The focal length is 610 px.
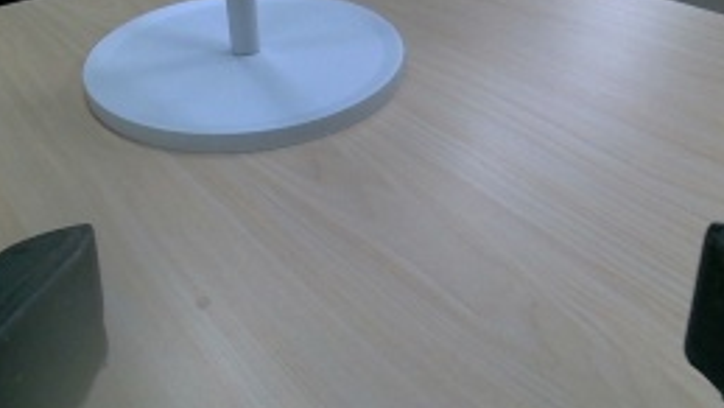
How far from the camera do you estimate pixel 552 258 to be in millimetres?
264

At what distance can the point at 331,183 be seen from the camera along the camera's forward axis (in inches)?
12.03

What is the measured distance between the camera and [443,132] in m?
0.341

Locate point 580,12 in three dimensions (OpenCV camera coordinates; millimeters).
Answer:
(167, -147, 472)

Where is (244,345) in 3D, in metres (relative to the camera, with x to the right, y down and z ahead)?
(-0.044, 0.053, 0.227)

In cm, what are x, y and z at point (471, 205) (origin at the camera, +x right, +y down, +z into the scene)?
(5.2, 0.1, 29.2)

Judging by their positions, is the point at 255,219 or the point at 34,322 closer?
the point at 34,322

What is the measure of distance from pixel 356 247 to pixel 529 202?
0.088 metres

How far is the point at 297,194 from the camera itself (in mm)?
299

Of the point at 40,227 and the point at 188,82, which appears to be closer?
the point at 40,227

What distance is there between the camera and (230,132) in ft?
1.058

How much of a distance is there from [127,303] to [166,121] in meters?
0.124

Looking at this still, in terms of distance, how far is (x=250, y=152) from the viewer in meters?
0.327

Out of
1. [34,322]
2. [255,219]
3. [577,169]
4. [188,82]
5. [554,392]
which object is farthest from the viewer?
[188,82]

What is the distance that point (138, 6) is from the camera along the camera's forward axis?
49.3 cm

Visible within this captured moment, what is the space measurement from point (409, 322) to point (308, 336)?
3.9 centimetres

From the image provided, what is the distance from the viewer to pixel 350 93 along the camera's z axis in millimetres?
354

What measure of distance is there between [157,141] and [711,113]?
0.315 metres

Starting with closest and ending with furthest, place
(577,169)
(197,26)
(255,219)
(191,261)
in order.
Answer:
(191,261) → (255,219) → (577,169) → (197,26)

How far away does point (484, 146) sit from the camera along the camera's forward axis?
0.330 metres

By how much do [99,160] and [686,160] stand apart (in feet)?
1.018

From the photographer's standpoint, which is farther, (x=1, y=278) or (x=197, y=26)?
(x=197, y=26)
